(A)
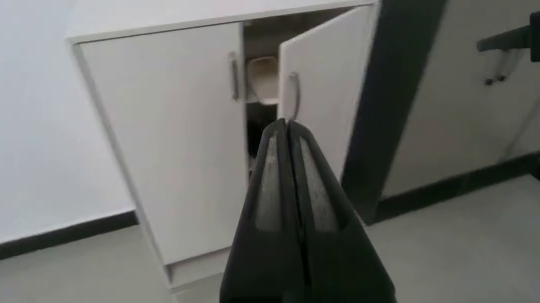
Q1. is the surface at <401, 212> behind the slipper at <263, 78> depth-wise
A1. yes

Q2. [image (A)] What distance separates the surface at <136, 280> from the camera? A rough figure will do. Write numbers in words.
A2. eighty-eight centimetres

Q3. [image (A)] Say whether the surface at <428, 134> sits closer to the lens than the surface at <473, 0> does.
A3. no

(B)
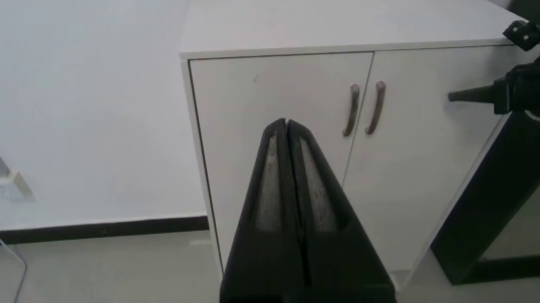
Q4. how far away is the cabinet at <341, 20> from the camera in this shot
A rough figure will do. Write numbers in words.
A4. forty-three centimetres

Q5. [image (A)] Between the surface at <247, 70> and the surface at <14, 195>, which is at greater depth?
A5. the surface at <14, 195>

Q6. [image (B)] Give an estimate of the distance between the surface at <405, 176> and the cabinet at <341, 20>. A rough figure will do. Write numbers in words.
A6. twenty-seven centimetres

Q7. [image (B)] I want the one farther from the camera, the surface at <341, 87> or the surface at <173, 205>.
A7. the surface at <173, 205>

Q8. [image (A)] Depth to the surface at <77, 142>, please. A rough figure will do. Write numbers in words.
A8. seventy-five centimetres

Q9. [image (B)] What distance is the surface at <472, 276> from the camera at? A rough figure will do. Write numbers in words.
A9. eighty-seven centimetres

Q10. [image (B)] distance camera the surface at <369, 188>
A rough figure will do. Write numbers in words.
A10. fifty-six centimetres

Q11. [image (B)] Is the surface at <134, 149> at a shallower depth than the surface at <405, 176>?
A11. no

